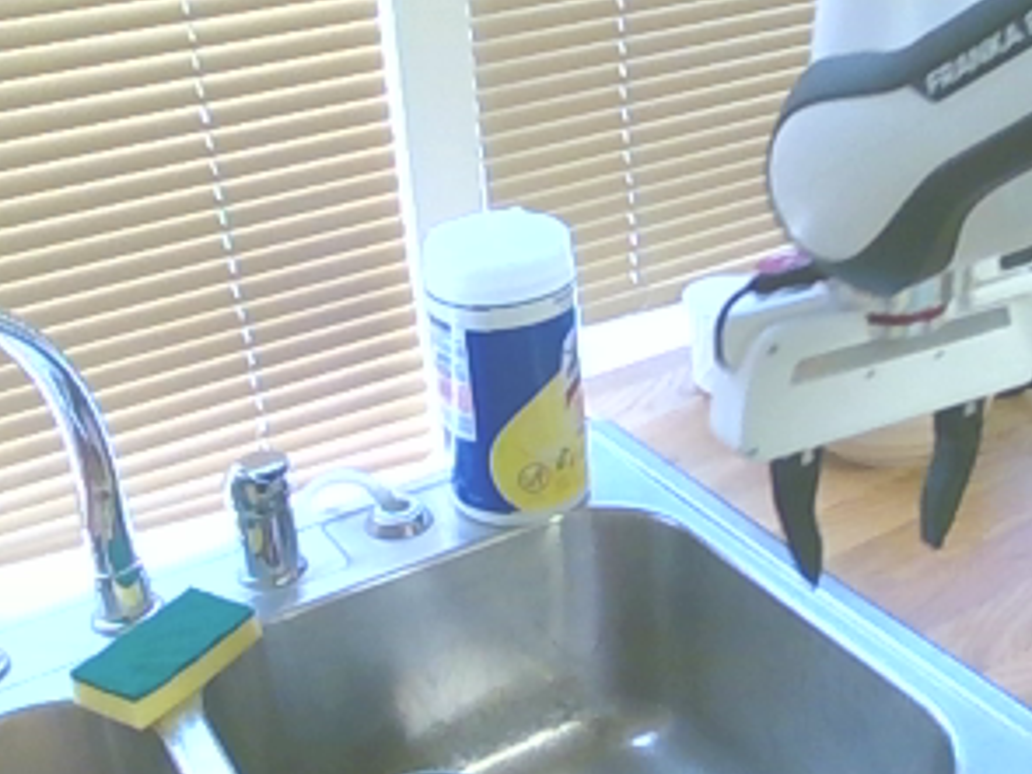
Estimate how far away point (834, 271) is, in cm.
56.5
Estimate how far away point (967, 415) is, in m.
0.770
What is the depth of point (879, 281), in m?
0.555
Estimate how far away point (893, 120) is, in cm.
52.1
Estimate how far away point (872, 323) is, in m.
0.702
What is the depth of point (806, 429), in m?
0.713
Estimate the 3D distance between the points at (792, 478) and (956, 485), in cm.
11.5
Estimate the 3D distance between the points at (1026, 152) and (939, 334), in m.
0.261
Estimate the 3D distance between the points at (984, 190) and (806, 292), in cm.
19.8
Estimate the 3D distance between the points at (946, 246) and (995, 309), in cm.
22.1
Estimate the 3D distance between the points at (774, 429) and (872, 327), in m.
0.072
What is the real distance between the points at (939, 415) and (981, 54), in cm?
32.8
